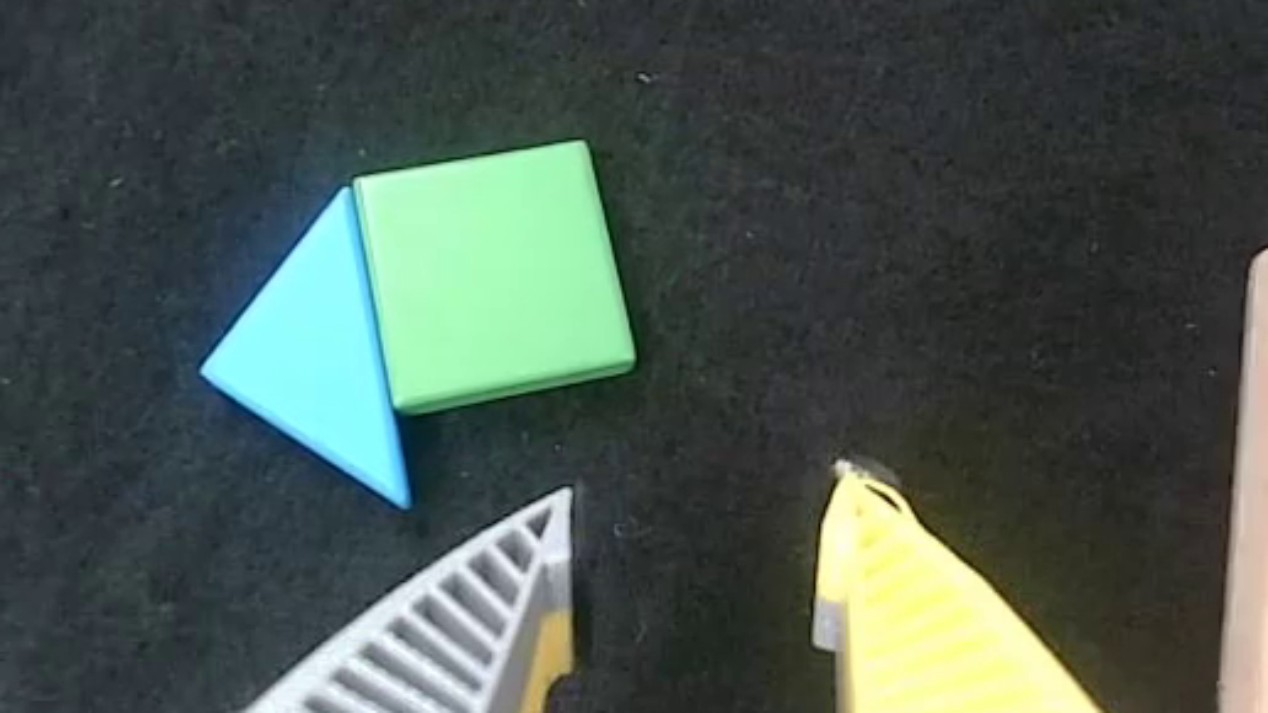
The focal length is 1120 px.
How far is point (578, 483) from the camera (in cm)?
16.5
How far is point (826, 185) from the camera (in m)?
0.18
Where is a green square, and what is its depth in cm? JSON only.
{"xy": [492, 276], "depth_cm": 16.1}
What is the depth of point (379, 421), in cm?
15.5
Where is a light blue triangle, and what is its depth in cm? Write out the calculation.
Location: (313, 370)
Endpoints: (204, 380), (380, 347)
Size in pixels = sqrt((380 - 204)^2 + (380 - 347)^2) = 179 px
Real size ≈ 2.4 cm
Distance from the camera = focal length * real size / size in pixels = 1120 * 2.4 / 179 = 15.0 cm
